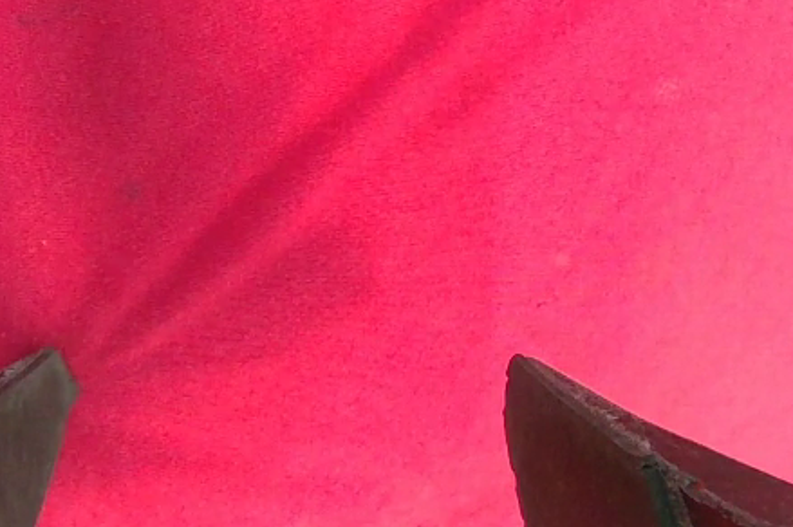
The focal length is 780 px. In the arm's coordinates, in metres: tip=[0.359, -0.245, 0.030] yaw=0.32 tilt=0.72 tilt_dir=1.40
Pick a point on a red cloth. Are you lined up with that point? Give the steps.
Red cloth: pixel (300, 125)
Going straight down, the gripper lands at: (247, 344)
Offset right in the image ~ 0.009 m
Offset up in the image ~ 0.046 m
Image right, in the arm's axes = (cos(yaw), sin(yaw)) = (cos(0.32), sin(0.32)) = (0.949, 0.315)
Image up, in the arm's axes = (-sin(yaw), cos(yaw)) = (-0.315, 0.949)
Move = offset right * image right + offset up * image up = 0.009 * (0.949, 0.315) + 0.046 * (-0.315, 0.949) = (-0.006, 0.046) m
New position = tip + move = (0.359, -0.245) + (-0.006, 0.046) = (0.353, -0.199) m
Length of the move = sqrt((-0.006)**2 + 0.046**2) = 0.046 m
Lined up (within 0.02 m)? 0.046 >= 0.02, so no
